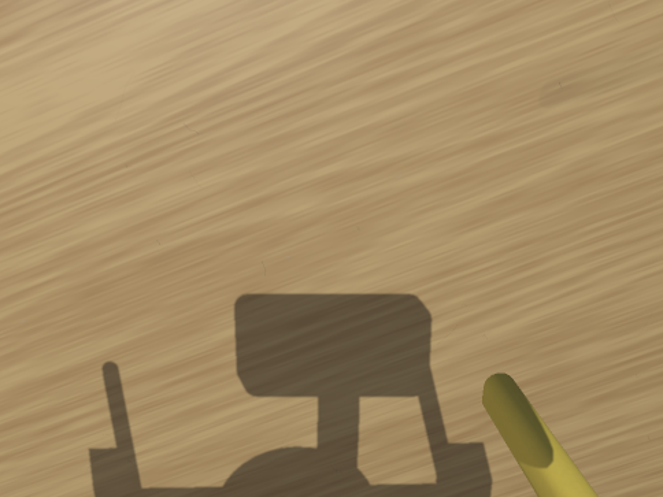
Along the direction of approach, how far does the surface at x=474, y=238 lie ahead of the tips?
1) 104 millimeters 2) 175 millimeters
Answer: 1
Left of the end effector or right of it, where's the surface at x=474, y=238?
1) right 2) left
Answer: 1
